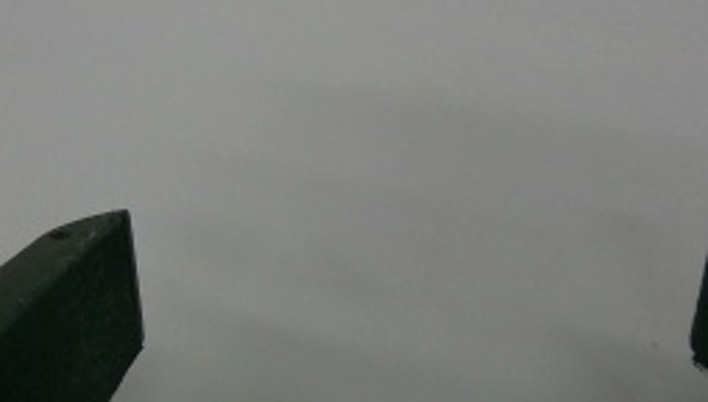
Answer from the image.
Query: Which has the lower depth value, the spot at pixel (589, 205) or the spot at pixel (115, 90)?
Result: The spot at pixel (589, 205)
Query: Which has the lower depth value, the spot at pixel (157, 182) or the spot at pixel (648, 336)?
Result: The spot at pixel (648, 336)
Query: How far away from the viewer does the spot at pixel (645, 152) sit?
Result: Approx. 139 millimeters
Query: How far away from the viewer does the spot at pixel (659, 180) sit?
Result: Approx. 134 millimeters
Query: How far is the spot at pixel (620, 199) from me, looking through this camera?
Result: Approx. 131 millimeters
